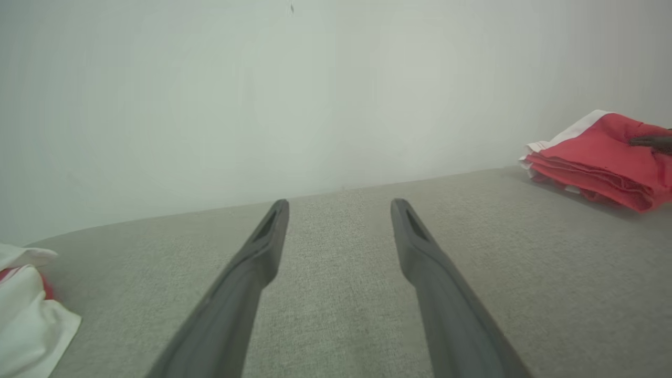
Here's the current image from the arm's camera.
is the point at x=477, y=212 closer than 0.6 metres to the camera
yes

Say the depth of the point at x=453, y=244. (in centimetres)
~23.0 centimetres

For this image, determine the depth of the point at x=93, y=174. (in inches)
~16.5 inches

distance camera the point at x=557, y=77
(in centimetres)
~53.0 centimetres

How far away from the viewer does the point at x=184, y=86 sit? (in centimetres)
~39.7 centimetres

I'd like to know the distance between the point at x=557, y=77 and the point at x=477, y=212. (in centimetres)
~49.7 centimetres

